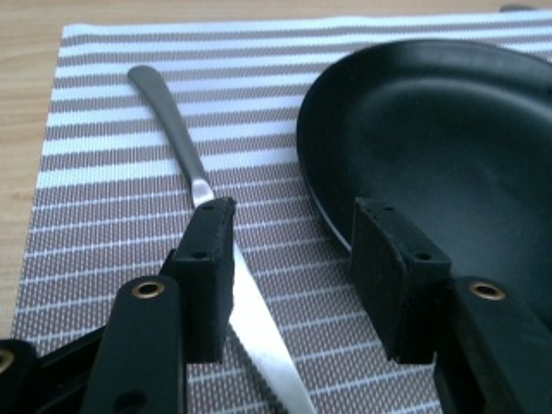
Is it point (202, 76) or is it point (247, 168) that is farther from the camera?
point (202, 76)

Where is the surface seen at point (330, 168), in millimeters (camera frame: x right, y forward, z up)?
(26, 182, 19)

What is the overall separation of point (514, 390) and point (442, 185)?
6.35 inches

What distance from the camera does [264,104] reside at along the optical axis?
23.2 cm

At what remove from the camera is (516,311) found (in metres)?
0.064

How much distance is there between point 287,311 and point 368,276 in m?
0.072

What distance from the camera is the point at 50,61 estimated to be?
0.235m

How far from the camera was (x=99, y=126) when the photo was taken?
0.204 m

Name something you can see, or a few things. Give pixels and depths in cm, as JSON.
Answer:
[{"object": "knife", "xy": [188, 163], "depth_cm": 18.8}]

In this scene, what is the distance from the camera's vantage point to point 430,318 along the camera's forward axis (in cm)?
7.6

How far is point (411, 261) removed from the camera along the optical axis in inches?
2.90

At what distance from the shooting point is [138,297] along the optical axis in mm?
66

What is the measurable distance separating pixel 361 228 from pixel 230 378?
0.081m

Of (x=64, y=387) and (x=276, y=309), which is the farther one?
(x=276, y=309)

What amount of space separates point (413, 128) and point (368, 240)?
0.490 feet

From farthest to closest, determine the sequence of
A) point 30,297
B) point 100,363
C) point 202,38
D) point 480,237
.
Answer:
1. point 202,38
2. point 480,237
3. point 30,297
4. point 100,363

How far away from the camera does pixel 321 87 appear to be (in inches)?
8.10

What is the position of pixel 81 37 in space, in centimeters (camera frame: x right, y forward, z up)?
(-13.5, 25.1, 11.8)
